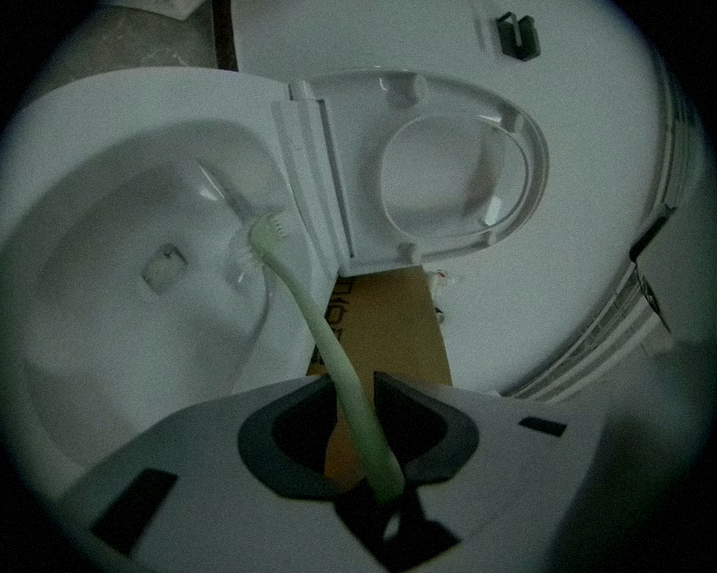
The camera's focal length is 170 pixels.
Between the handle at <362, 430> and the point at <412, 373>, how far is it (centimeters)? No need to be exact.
The 3D distance between the point at <412, 373> and the handle at <362, 430> comes to 22 centimetres.
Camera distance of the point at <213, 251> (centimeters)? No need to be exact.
Measured from the camera, the point at <213, 251> is 25 centimetres away.
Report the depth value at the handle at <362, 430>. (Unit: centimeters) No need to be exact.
Looking through the camera, the handle at <362, 430> is about 8 centimetres away.
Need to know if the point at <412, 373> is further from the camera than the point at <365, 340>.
No
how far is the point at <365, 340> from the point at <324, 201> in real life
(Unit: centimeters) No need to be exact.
The vector from the point at <324, 201> to the point at <365, 340> has a length of 27 centimetres.
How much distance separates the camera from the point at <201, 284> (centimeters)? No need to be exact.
Along the camera's viewing axis, the point at <201, 284> is 25 centimetres out.
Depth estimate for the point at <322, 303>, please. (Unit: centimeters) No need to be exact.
The distance from the camera to the point at <322, 303> is 33 centimetres.
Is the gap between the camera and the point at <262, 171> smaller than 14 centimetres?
No
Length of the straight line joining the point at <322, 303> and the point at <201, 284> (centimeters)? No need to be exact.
Going straight from the point at <322, 303> to the point at <201, 284> covers 24 centimetres.
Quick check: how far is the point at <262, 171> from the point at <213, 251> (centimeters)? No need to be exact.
Taking depth into account, the point at <262, 171> and the point at <213, 251> are 18 centimetres apart.
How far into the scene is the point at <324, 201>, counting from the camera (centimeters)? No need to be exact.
Looking through the camera, the point at <324, 201> is about 27 centimetres away.
